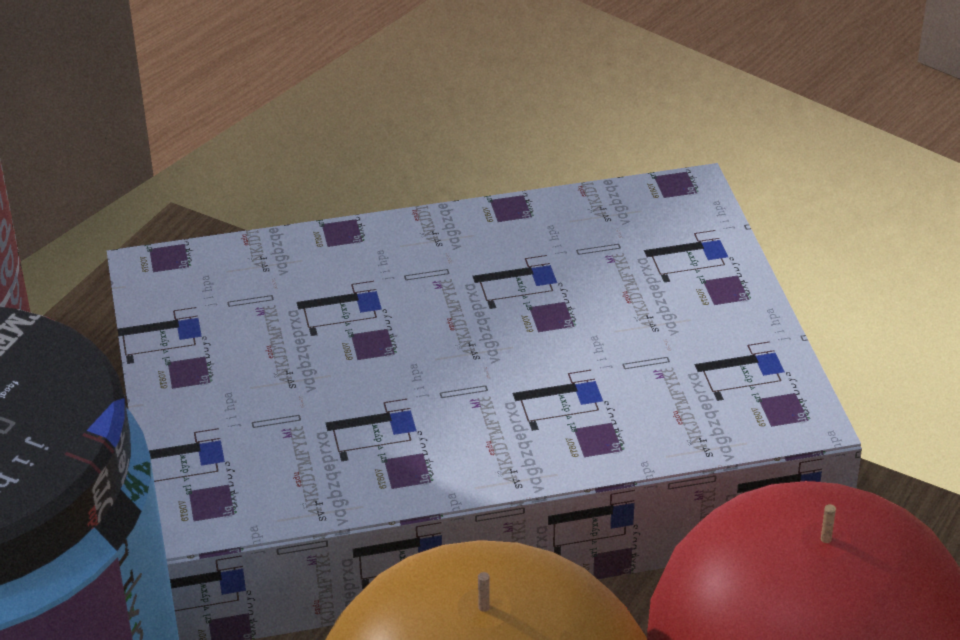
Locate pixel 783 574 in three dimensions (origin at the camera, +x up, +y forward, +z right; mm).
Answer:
(-58, 490, 70)

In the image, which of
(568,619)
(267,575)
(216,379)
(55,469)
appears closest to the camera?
(55,469)

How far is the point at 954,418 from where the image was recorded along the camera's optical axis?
0.63 m

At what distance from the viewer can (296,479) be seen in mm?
568

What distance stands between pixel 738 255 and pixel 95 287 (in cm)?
20.6

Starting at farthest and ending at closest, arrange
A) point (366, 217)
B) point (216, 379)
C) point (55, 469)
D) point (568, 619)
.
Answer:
1. point (366, 217)
2. point (216, 379)
3. point (568, 619)
4. point (55, 469)

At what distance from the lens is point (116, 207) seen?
2.354 ft

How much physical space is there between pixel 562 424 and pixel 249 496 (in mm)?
87

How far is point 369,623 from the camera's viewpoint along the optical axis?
1.585 feet

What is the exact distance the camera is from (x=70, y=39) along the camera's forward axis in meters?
1.01

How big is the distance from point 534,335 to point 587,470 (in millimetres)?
56

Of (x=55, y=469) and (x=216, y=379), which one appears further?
(x=216, y=379)

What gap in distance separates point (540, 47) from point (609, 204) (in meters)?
0.15

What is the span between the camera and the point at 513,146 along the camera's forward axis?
741mm

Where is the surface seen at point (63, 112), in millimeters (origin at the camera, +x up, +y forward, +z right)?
(100, 1029, -201)

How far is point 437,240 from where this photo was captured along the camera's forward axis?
64.5 cm

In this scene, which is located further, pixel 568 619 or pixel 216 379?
pixel 216 379

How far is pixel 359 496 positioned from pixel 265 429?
37mm

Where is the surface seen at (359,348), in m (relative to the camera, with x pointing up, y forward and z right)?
(-0.008, 0.608, -0.034)

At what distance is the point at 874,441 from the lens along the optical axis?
2.059 ft

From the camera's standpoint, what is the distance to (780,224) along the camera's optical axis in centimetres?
70.6

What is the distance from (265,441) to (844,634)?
0.17 m

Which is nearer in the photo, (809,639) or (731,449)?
(809,639)
